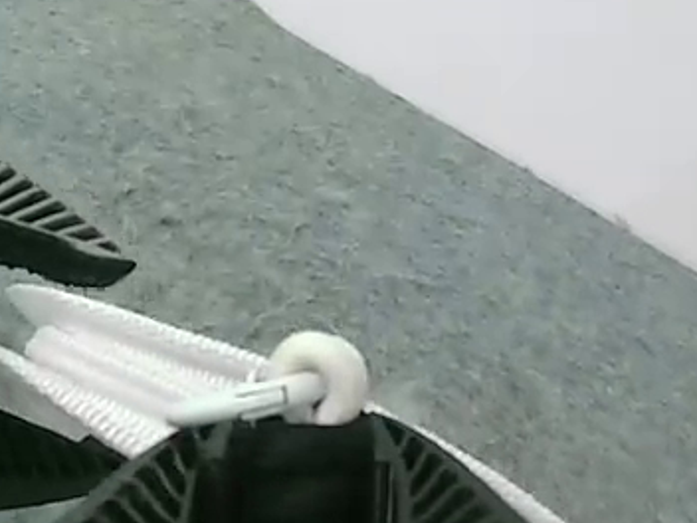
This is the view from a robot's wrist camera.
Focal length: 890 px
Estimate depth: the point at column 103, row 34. 555 mm
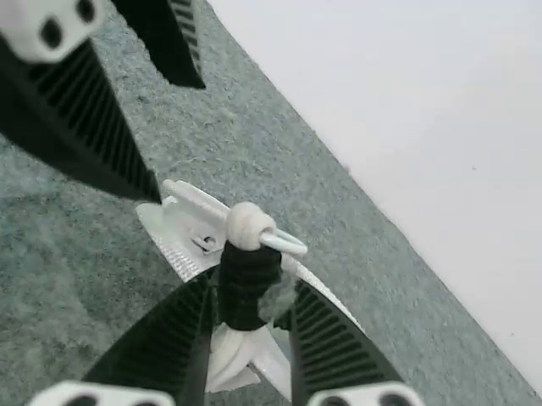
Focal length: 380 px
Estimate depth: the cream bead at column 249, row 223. 119 mm
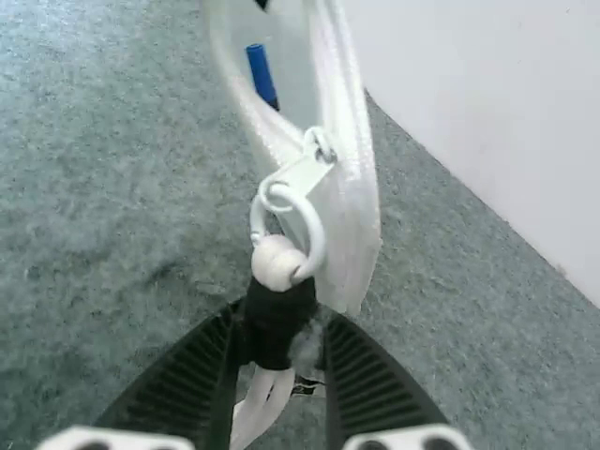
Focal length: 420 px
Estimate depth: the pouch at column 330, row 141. 124 mm
